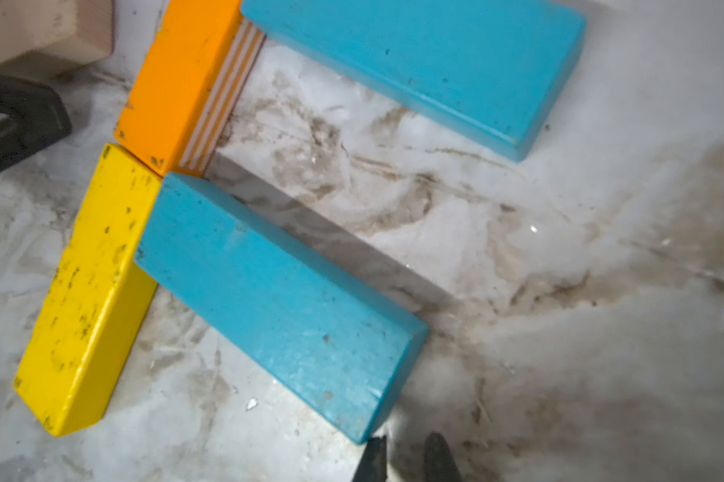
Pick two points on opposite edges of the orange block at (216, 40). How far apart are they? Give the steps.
Actual span ≈ 3.0 cm
Edge pixels: (163, 17), (255, 57)
Span in the image = √((255 - 163)² + (57 - 17)²) = 100 px
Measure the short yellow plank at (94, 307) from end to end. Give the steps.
Actual span ≈ 9.0 cm
Edge pixels: (47, 430), (148, 169)
Span in the image = √((148 - 47)² + (430 - 169)²) = 280 px
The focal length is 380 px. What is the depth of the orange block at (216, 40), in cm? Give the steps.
Depth = focal length × actual span / span in the image = 380 × 3.0 / 100 = 11.4 cm
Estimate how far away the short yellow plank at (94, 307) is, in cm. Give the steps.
Depth = focal length × actual span / span in the image = 380 × 9.0 / 280 = 12.2 cm
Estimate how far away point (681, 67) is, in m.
0.084
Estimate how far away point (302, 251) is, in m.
0.102
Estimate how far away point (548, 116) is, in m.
0.093
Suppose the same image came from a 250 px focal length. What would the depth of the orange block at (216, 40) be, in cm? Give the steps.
Depth = focal length × actual span / span in the image = 250 × 3.0 / 100 = 7.5 cm
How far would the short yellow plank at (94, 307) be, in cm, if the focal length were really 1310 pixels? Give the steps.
Depth = focal length × actual span / span in the image = 1310 × 9.0 / 280 = 42.1 cm
